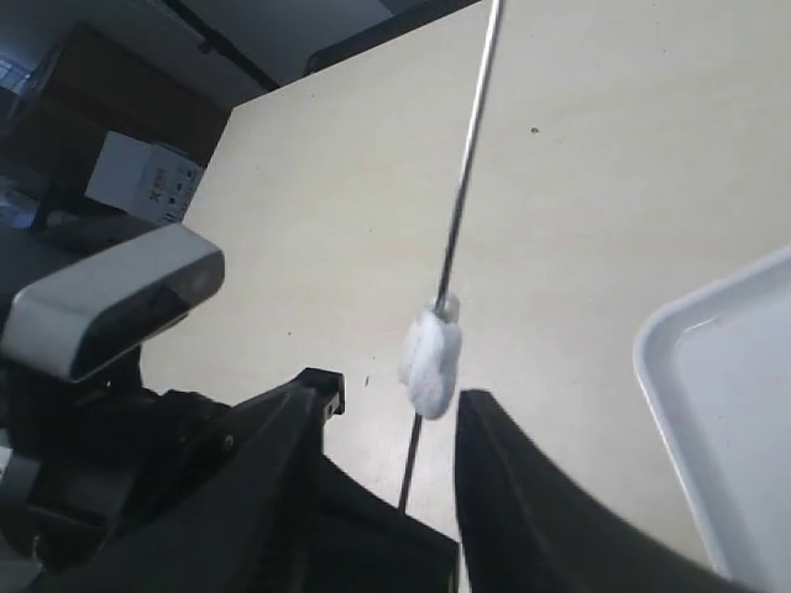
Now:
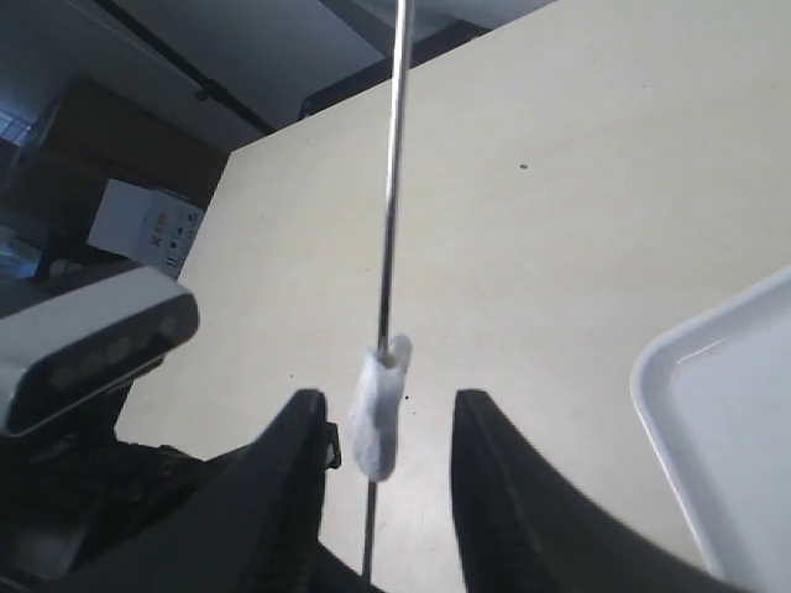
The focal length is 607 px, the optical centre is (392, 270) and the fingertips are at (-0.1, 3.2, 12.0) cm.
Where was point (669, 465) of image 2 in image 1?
[668, 433]
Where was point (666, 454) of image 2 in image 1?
[666, 422]
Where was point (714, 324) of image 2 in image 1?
[721, 295]
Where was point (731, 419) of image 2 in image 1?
[732, 390]
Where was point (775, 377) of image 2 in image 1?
[780, 350]
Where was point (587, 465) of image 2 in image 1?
[584, 430]
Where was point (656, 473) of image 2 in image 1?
[654, 440]
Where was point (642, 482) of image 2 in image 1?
[639, 448]
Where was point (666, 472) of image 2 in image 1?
[665, 440]
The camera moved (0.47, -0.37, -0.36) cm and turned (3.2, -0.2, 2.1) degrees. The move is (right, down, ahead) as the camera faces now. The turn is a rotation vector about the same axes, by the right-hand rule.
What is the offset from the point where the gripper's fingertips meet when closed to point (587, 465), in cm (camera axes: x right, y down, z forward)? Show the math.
Match in image 1: (584, 430)
Lens distortion: small
Corrected for the turn = (584, 430) rotated by (-3.2, 0.2, -2.1) degrees = (596, 460)
Shift in x = 596 − 587 = 9 px, too small to triangulate
Depth ≈ 35.0 cm
Right of the camera ≈ 11.1 cm
Down from the camera ≈ 11.1 cm
Offset = (right, down, depth) − fingertips = (11.1, 11.1, 35.0) − (-0.1, 3.2, 12.0) = (11.2, 7.9, 23.0) cm
Between the fingers? no
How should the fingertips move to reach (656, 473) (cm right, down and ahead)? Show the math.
Match in image 1: (654, 440)
Lens distortion: small
Corrected for the turn = (654, 440) rotated by (-3.2, 0.2, -2.1) degrees = (668, 467)
Shift in x = 668 − 656 = 12 px
Pixels from centre = 668 − 392 = 276 px
Depth = (focal length × move right − pixels from centre × move ahead) / shift = (607 × 0.47 − 276 × (-0.36)) / 12 = (285.29 − (-99.36)) / 12 = 384.65 / 12 = 32.1 cm
Right of the camera ≈ 13.8 cm
Down from the camera ≈ 10.6 cm
Offset = (right, down, depth) − fingertips = (13.8, 10.6, 32.1) − (-0.1, 3.2, 12.0) = (13.9, 7.4, 20.1) cm
Between the fingers? no
